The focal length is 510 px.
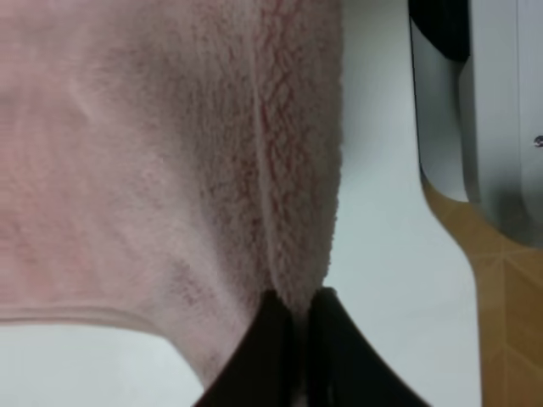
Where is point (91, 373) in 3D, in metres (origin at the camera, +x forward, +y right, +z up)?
(0.274, -0.097, -0.088)

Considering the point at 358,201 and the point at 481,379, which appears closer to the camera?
the point at 358,201

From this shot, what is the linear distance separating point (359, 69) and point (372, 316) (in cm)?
12.7

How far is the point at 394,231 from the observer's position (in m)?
0.26

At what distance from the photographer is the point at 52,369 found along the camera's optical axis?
0.893 feet

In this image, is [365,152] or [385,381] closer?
[385,381]

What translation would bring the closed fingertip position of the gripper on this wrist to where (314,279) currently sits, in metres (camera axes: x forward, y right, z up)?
(-0.014, 0.005, 0.015)

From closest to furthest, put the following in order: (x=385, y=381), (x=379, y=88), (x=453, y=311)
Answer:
(x=385, y=381)
(x=379, y=88)
(x=453, y=311)

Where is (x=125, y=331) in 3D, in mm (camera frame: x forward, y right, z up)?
(267, -77, -64)

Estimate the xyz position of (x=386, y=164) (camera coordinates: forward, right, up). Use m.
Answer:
(0.248, 0.053, 0.021)

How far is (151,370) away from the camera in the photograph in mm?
275

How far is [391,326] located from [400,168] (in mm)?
86

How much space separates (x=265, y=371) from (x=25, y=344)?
223 mm

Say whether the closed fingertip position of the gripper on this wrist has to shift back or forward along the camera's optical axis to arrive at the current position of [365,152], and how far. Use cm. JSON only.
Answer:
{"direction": "forward", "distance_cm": 12.2}

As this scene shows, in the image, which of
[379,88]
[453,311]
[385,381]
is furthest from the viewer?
[453,311]

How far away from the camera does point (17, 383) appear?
0.27 m

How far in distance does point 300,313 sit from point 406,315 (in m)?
0.18

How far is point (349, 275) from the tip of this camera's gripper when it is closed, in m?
0.14

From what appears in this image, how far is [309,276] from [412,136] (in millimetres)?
155

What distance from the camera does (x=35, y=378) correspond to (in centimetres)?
27.3

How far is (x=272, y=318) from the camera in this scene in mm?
107

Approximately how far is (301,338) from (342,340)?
0.59 inches

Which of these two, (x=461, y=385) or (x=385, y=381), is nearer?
(x=385, y=381)

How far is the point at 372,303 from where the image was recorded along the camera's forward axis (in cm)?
27.0

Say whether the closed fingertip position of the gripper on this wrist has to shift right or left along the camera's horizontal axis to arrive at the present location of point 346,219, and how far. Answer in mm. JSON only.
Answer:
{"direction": "right", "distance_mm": 32}

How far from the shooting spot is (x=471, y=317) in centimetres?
27.6

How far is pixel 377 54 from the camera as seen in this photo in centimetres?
23.3
